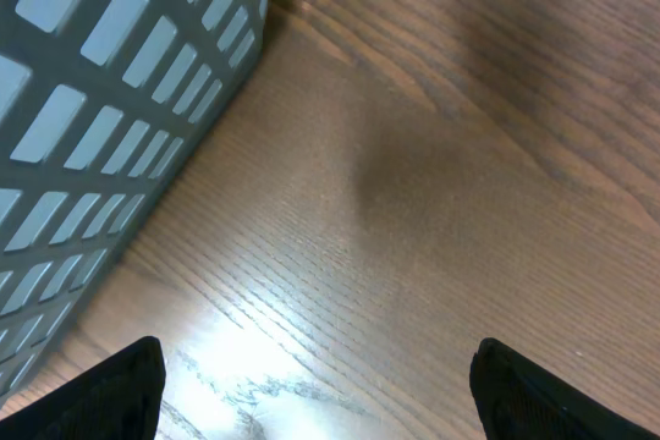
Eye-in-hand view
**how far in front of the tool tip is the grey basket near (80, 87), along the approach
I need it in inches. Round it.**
~2 inches

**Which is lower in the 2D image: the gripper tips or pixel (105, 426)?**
pixel (105, 426)

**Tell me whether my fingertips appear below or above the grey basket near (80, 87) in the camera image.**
below

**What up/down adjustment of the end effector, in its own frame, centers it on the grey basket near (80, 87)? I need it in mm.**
56 millimeters up

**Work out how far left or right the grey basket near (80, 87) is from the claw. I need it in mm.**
70 millimeters to the left

